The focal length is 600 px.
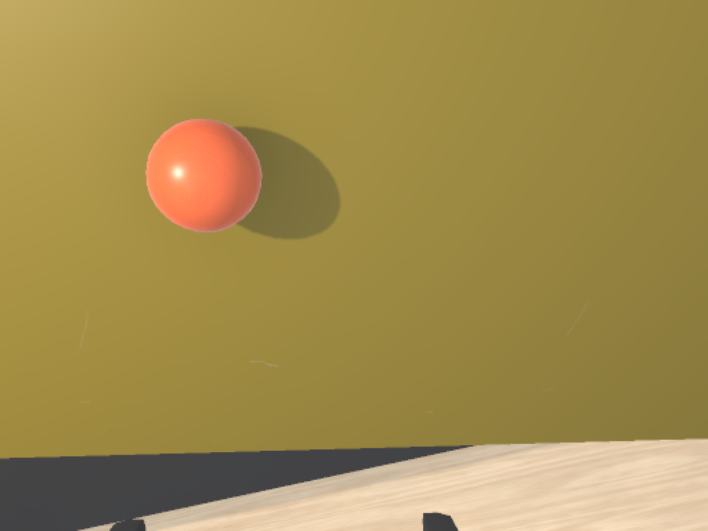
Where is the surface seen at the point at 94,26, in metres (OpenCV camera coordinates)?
(-0.097, -0.089, 0.224)

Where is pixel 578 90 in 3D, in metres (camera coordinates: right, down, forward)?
(0.091, -0.071, 0.242)

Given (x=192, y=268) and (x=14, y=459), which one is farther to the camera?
(x=14, y=459)

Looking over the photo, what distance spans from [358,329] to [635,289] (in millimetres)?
132

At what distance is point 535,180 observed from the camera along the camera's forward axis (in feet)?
0.846

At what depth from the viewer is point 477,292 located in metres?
0.281

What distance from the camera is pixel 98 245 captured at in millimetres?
263

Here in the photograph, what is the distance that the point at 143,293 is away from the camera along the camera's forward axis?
0.900ft

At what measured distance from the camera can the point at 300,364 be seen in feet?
0.967

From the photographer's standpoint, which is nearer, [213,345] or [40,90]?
[40,90]

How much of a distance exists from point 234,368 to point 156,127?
0.395 ft

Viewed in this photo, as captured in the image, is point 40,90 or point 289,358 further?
point 289,358

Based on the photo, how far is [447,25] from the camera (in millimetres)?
229

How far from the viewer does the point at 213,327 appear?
0.930 feet

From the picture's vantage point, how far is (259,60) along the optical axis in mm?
232

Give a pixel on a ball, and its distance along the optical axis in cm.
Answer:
[203, 174], 20.8 cm

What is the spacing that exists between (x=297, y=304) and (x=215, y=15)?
0.128m

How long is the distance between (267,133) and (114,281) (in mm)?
99
